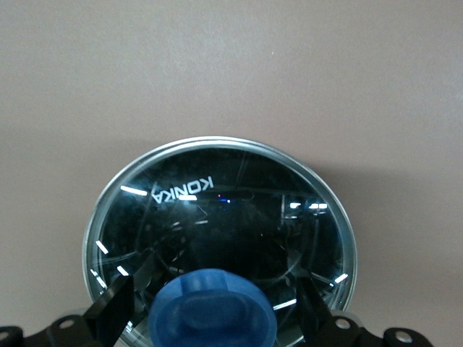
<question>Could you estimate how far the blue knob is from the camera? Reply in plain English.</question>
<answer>13.7 centimeters, roughly.</answer>
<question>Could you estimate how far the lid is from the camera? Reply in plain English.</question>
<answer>17.9 centimeters, roughly.</answer>
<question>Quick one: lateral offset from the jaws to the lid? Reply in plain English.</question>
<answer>Estimate: 0.2 centimeters right.</answer>
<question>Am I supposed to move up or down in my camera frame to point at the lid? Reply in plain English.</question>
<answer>Up, in the image.</answer>
